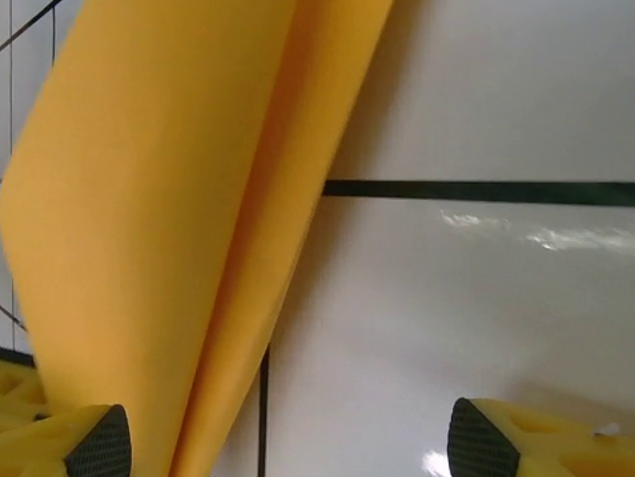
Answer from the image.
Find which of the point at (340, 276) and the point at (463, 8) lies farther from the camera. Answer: the point at (340, 276)
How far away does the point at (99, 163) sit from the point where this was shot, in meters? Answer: about 0.110 metres
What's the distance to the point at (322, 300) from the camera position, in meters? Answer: about 0.134 metres
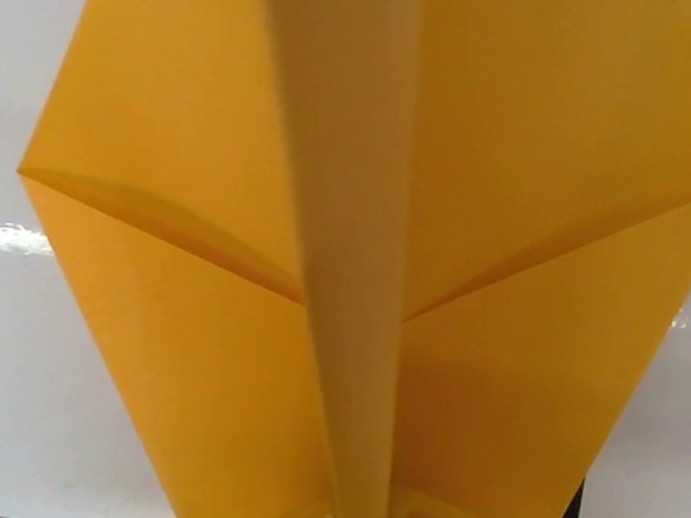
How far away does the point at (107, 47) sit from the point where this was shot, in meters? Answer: about 0.085 metres
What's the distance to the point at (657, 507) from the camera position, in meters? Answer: about 0.094 metres
